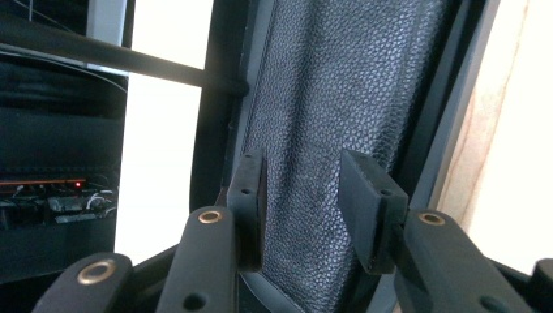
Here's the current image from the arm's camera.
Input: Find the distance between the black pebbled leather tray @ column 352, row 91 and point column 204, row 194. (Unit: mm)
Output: Roughly 132 millimeters.
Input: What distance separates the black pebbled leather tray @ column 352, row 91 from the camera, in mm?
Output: Roughly 137 millimeters.
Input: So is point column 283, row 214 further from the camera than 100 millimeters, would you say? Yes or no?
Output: Yes.
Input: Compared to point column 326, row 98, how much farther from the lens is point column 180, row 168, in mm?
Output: Roughly 132 millimeters.
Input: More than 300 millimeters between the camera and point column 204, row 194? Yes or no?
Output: No.
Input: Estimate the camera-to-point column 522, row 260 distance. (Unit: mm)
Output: Roughly 113 millimeters.
